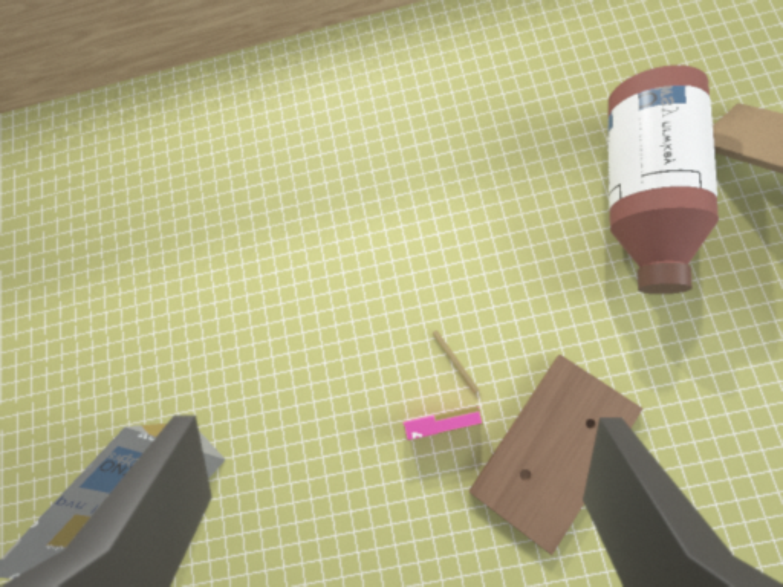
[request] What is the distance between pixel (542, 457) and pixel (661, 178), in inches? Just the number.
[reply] 7.5
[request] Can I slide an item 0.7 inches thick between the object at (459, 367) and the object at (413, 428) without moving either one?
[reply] no
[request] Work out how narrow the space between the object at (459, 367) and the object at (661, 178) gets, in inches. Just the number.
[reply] 4.8
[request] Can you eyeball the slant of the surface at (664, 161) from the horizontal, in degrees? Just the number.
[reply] 18
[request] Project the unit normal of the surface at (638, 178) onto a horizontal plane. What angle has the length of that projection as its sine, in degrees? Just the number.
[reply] 46
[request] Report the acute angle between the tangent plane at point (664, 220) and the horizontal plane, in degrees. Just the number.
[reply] 38
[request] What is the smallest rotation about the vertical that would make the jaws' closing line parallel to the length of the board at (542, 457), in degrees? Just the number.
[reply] 55
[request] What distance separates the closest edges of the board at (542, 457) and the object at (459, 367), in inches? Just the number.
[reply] 1.2
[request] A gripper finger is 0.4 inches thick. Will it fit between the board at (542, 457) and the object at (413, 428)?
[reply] yes
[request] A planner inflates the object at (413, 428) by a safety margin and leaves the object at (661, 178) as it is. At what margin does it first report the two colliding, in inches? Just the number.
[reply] 5.0
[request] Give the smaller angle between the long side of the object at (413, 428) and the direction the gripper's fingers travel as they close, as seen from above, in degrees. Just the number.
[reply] 13
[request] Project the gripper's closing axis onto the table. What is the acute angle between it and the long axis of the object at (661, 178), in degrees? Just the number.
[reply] 86
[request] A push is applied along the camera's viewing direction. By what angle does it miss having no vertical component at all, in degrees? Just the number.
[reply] 76
